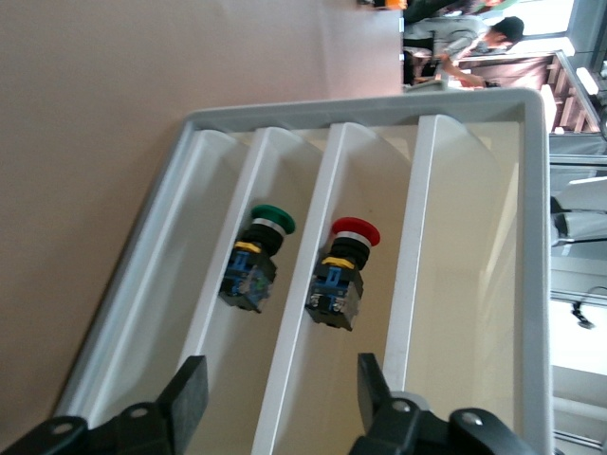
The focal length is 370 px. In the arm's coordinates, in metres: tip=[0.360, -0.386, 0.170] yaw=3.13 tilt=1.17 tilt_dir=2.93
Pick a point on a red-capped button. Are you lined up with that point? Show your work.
Red-capped button: at (342, 274)
Spot straight below the gripper: (35, 304)
Gap right in the image ≈ 0.098 m
Gap up in the image ≈ 0.008 m
Image right, in the arm's axes = (cos(yaw), sin(yaw)) = (cos(3.13), sin(3.13)) = (-1.000, 0.012)
Image up, in the arm's axes = (-sin(yaw), cos(yaw)) = (-0.012, -1.000)
Move = gap right · image right + gap up · image up = 0.098 · (-1.000, 0.012) + 0.008 · (-0.012, -1.000) = (-0.098, -0.007) m
Target = tip + move = (0.360, -0.386) + (-0.098, -0.007) = (0.262, -0.393) m
Length of the move = √((-0.098)² + (-0.007)²) = 0.098 m
Lined up (within 0.02 m)? 0.098 ≥ 0.02, so no
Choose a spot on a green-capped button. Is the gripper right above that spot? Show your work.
Green-capped button: at (258, 254)
Spot straight below the gripper: (35, 304)
Gap right in the image ≈ 0.087 m
Gap up in the image ≈ 0.019 m
Image right, in the arm's axes = (cos(yaw), sin(yaw)) = (cos(3.13), sin(3.13)) = (-1.000, 0.012)
Image up, in the arm's axes = (-sin(yaw), cos(yaw)) = (-0.012, -1.000)
Move = gap right · image right + gap up · image up = 0.087 · (-1.000, 0.012) + 0.019 · (-0.012, -1.000) = (-0.087, -0.018) m
Target = tip + move = (0.360, -0.386) + (-0.087, -0.018) = (0.273, -0.404) m
Length of the move = √((-0.087)² + (-0.018)²) = 0.089 m
Lined up (within 0.02 m)? 0.089 ≥ 0.02, so no
